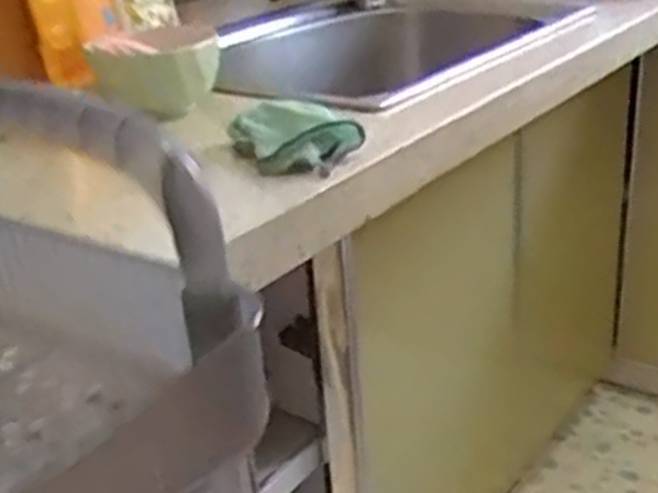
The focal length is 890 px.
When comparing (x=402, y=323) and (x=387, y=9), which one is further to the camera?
(x=387, y=9)

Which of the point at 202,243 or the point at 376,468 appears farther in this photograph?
the point at 376,468

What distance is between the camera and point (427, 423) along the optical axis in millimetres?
1231

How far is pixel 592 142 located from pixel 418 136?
63.9 centimetres

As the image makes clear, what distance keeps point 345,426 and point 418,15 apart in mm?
725

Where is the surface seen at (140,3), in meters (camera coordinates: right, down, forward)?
(-0.230, -0.296, 1.090)

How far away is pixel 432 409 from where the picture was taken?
123.0 centimetres

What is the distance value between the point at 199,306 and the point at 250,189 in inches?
15.91

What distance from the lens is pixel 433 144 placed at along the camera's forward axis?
31.80 inches

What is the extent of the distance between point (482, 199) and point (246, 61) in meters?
0.364

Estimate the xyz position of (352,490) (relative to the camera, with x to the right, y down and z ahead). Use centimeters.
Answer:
(2.7, 28.0, 101.9)

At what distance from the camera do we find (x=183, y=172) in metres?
0.295

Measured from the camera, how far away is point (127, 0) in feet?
3.508

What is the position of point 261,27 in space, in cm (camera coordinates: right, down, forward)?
(-9.3, -30.3, 122.9)

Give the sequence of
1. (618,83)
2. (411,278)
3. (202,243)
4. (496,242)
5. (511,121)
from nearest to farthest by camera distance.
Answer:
1. (202,243)
2. (511,121)
3. (411,278)
4. (496,242)
5. (618,83)

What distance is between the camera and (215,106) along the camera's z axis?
955 mm

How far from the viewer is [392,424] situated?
3.843 ft

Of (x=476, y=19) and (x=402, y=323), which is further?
(x=476, y=19)

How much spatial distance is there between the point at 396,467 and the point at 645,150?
2.156 feet

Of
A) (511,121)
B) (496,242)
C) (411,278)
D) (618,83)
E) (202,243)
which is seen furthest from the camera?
(618,83)

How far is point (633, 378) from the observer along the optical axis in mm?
1682

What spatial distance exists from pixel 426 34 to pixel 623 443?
31.72 inches

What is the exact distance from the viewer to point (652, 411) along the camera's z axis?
5.324 feet
